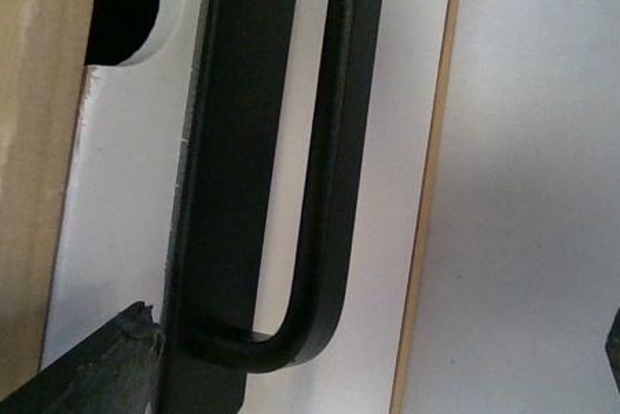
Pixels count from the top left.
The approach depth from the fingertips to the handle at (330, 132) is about 2.9 centimetres.
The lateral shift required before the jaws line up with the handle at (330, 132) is 0.9 centimetres left.
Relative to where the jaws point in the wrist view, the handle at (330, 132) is 2.6 centimetres up.
